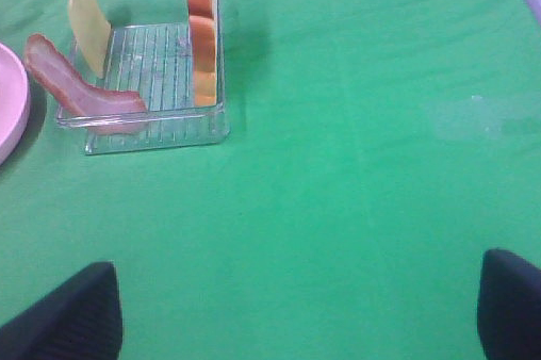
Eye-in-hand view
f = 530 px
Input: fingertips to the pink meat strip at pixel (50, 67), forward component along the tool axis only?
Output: about 0.317 metres
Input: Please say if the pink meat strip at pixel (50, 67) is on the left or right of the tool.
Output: left
